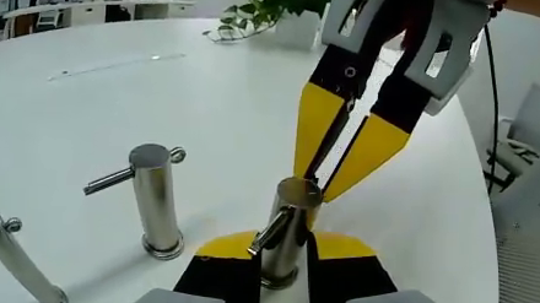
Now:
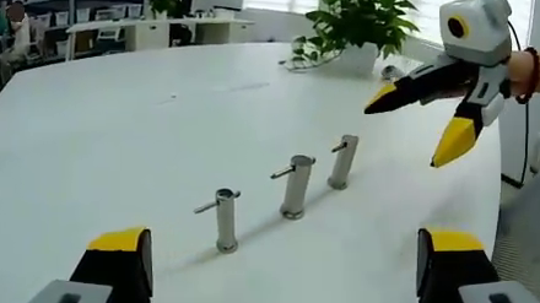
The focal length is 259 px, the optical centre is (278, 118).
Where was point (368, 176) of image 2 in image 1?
hidden
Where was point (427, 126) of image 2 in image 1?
hidden
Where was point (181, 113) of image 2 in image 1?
[65, 91]
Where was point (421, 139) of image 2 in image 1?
hidden
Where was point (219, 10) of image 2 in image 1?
out of view
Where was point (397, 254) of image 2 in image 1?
out of view
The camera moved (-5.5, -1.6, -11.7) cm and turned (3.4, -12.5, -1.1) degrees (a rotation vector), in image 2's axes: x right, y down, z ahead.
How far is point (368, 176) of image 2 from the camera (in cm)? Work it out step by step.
Match in image 1: hidden, so can't triangulate
Depth ≈ 33.3 cm
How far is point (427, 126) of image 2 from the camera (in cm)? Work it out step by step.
Match in image 1: hidden, so can't triangulate
Depth ≈ 52.5 cm
